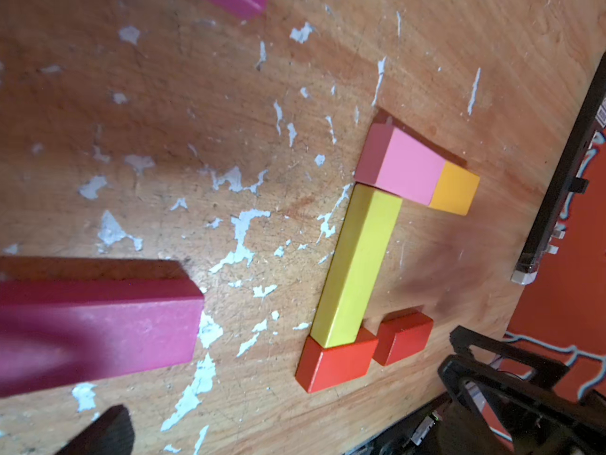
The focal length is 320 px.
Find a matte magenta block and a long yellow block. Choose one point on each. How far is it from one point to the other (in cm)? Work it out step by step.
Matte magenta block: at (70, 330), depth: about 9.4 cm
Long yellow block: at (374, 207), depth: about 16.7 cm
Offset across the image: about 11.9 cm
Depth offset = 16.7 - 9.4 = 7.3 cm
Total distance = sqrt(offset across the image^2 + depth offset^2) = sqrt(11.9^2 + 7.3^2) = 14.0 cm
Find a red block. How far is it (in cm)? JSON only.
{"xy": [403, 334], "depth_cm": 24.3}
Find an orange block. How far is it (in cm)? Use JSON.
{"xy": [327, 367], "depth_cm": 19.1}
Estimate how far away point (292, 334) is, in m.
0.183
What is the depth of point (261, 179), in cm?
13.5
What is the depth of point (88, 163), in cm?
9.6
